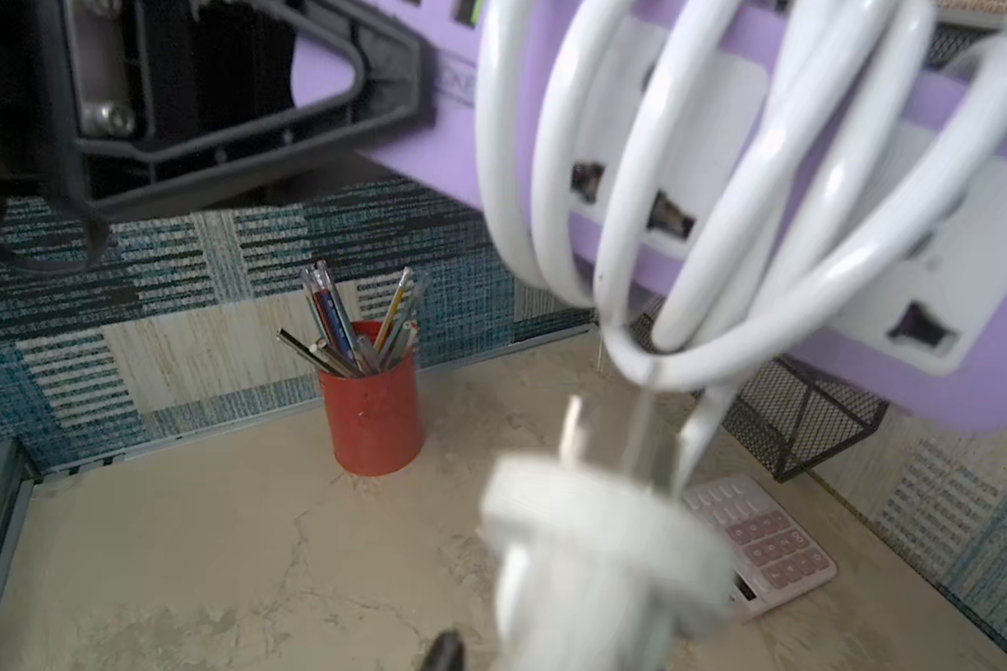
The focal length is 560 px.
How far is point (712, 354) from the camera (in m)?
0.101
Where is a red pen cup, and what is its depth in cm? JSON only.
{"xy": [371, 409], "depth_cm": 51.6}
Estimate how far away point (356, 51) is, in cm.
11.1
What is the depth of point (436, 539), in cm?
50.5
